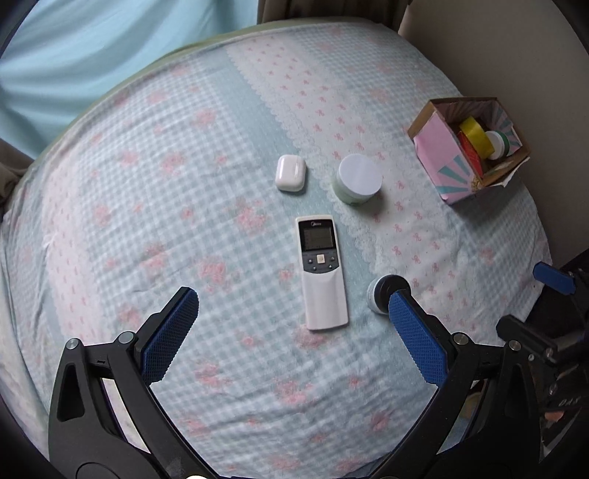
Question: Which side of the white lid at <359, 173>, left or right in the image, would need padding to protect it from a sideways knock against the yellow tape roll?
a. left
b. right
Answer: b.

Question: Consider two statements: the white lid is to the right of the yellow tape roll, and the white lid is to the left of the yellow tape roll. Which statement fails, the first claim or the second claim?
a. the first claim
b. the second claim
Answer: a.

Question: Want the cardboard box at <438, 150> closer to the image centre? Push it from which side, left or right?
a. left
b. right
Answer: b.

